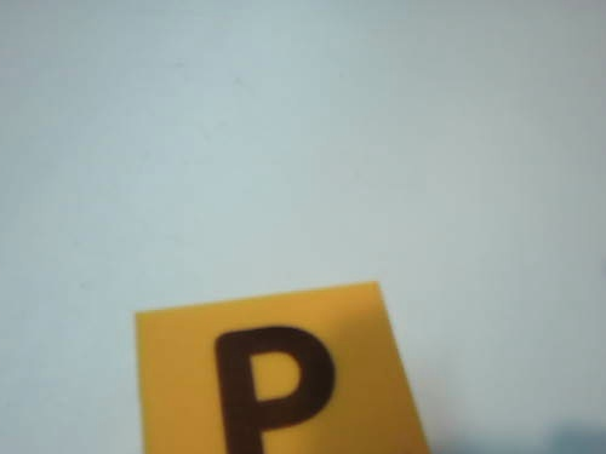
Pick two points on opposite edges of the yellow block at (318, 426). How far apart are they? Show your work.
Actual size ≈ 4.8 cm
Endpoints: (146, 449), (416, 414)
Size in pixels = √((416 - 146)² + (449 - 414)²) = 272 px
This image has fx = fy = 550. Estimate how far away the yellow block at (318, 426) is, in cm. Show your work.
Distance from the camera = focal length × actual size / size in pixels = 550 × 4.8 / 272 = 9.7 cm
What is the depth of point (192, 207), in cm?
18.3
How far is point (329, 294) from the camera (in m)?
0.114
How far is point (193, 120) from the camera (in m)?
0.203
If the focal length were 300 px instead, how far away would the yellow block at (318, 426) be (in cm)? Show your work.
Distance from the camera = focal length × actual size / size in pixels = 300 × 4.8 / 272 = 5.3 cm
